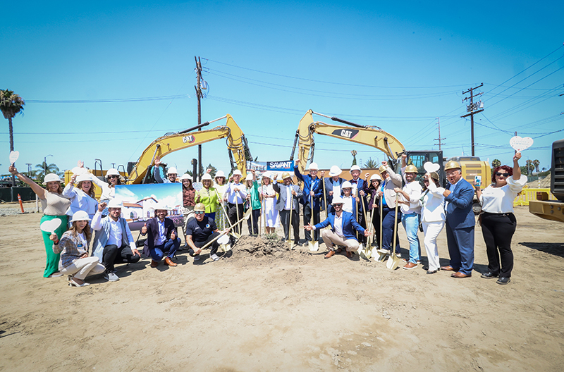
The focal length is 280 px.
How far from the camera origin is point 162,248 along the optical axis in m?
5.46

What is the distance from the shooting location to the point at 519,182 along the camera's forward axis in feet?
13.0

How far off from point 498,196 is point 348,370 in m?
3.52

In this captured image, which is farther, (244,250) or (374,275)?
(244,250)

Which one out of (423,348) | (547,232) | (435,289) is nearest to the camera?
(423,348)

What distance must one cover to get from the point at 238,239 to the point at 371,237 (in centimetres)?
304

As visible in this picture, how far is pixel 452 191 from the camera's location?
4520 mm

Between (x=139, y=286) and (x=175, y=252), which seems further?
(x=175, y=252)

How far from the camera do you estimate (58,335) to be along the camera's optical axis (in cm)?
309

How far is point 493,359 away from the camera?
2.52m

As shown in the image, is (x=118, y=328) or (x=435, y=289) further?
(x=435, y=289)

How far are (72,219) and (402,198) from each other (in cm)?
573

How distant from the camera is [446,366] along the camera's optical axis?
245cm

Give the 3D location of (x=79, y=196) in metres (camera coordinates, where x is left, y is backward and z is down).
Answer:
(3.74, -5.10, 0.20)

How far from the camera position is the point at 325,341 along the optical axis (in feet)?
9.31

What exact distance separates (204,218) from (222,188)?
3.38ft

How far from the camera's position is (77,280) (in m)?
4.50

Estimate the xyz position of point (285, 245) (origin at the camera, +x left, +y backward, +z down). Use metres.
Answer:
(-0.09, -6.16, 1.33)

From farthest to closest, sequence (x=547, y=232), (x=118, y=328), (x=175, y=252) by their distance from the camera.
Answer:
(x=547, y=232)
(x=175, y=252)
(x=118, y=328)

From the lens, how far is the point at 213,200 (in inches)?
249

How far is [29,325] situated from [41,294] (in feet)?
3.59

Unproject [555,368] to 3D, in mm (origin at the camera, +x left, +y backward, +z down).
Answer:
(-2364, -2393, 1583)

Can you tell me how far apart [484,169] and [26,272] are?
1780 centimetres
